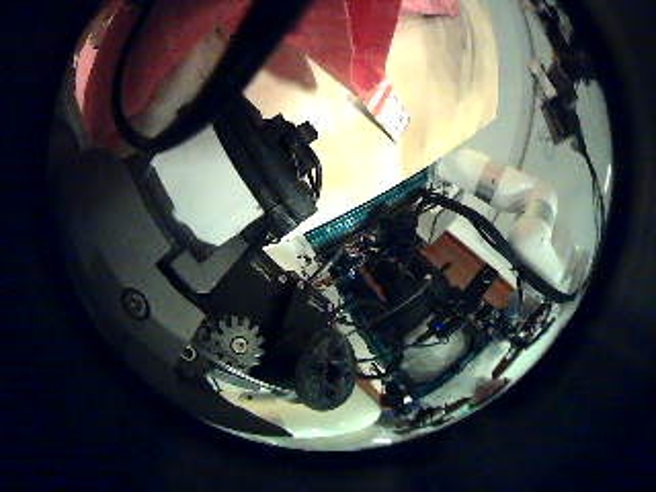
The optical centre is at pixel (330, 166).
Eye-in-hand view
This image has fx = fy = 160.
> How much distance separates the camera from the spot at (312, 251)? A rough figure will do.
282 millimeters
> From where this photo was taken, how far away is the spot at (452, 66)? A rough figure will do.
188 millimeters
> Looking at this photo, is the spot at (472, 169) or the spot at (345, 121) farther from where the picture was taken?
the spot at (472, 169)
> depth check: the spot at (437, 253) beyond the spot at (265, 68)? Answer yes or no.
yes
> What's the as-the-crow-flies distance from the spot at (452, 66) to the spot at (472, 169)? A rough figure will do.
212 millimeters
